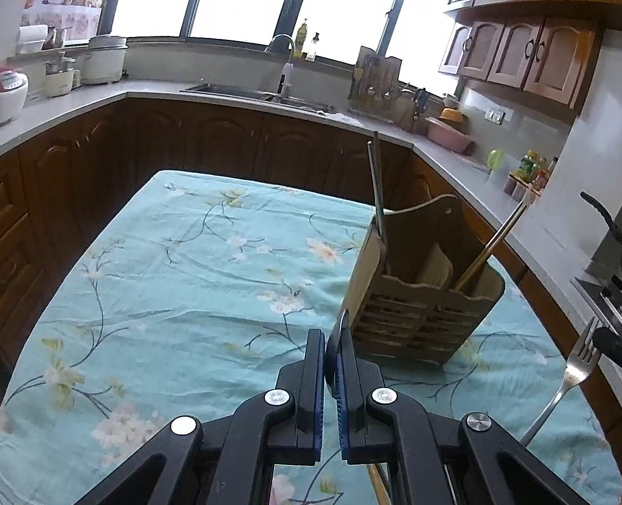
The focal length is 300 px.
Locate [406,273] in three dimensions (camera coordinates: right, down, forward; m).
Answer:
(0.110, 0.025, 0.346)

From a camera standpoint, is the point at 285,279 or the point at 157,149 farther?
the point at 157,149

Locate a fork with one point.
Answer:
[572, 377]

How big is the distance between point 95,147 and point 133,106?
284 mm

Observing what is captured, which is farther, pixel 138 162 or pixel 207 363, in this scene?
pixel 138 162

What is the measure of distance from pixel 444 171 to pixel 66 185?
1.53m

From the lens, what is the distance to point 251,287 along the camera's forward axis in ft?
1.32

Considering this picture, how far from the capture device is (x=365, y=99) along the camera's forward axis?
68.05 inches

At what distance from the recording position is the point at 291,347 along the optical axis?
1.113 feet

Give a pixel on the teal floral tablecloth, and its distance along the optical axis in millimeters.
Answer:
[185,287], 371 millimeters

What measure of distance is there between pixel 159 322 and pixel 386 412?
313 mm

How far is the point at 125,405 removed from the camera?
0.742 feet

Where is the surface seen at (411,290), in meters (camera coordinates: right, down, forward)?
(0.099, 0.037, 0.290)

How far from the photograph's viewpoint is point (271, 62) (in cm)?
164.0

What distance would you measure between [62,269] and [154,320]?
1.11 metres

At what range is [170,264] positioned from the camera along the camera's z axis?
397mm

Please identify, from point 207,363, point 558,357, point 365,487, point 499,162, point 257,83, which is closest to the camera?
point 365,487

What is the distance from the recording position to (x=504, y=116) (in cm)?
147.1

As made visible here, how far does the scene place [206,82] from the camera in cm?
166.8
